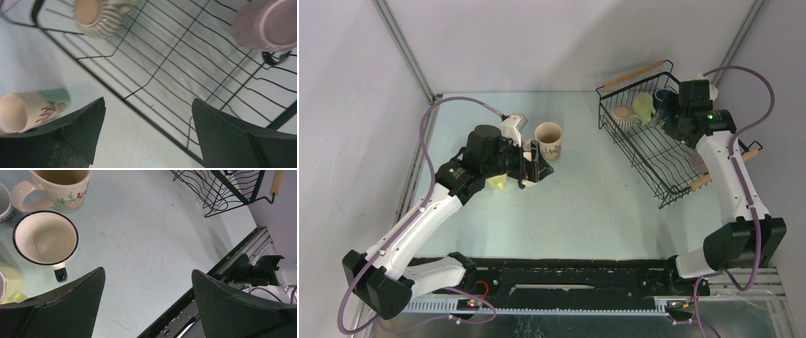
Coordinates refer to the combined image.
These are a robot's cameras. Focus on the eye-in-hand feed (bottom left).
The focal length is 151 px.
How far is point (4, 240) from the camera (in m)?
0.287
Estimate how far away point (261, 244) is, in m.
0.646
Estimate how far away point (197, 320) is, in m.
0.456
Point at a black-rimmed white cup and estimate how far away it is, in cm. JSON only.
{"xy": [45, 238], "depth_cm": 31.4}
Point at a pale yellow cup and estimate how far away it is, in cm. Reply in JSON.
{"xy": [12, 280], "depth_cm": 21.8}
